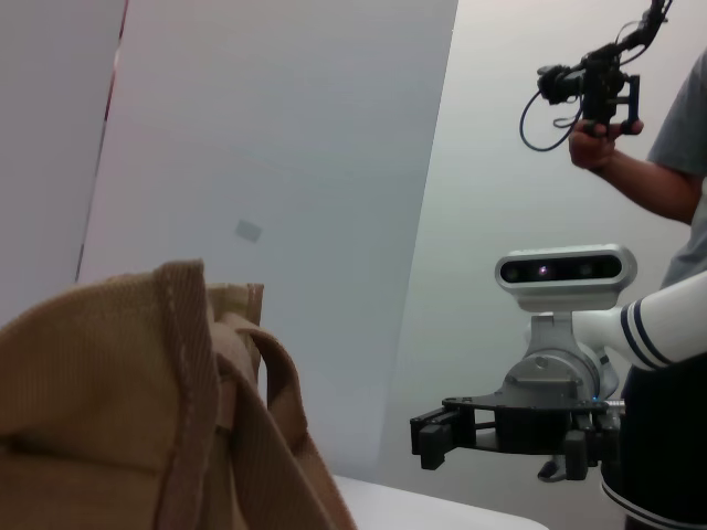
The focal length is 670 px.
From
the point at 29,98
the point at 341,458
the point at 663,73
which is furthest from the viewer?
the point at 663,73

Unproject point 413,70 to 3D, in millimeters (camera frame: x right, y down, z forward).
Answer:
(82, -241, 819)

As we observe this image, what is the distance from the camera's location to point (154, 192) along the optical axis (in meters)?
0.831

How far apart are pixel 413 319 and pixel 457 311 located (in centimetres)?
14.2

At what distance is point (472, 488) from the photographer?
7.079ft

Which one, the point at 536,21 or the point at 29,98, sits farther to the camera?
the point at 536,21

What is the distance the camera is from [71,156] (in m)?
0.792

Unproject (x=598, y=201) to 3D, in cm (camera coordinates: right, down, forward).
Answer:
(78.7, -21.0, 211.9)

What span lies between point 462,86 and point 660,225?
75.2 centimetres

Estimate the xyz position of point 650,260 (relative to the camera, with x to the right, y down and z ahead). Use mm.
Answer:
(943, -26, 2109)

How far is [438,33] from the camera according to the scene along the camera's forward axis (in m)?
0.818

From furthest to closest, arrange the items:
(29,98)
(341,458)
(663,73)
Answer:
(663,73) → (341,458) → (29,98)

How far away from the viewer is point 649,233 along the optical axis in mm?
2108

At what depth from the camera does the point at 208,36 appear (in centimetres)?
83.2

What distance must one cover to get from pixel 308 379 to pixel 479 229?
4.697 ft

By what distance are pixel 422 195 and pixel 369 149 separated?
86mm

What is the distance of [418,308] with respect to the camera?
2.157 meters

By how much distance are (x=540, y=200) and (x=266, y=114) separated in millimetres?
1486

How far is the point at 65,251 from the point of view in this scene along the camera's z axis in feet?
2.661

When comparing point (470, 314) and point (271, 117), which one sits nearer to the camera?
point (271, 117)

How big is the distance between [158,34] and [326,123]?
23.5 cm

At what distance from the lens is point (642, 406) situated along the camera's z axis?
3.651 feet

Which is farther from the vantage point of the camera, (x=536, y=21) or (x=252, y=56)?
(x=536, y=21)
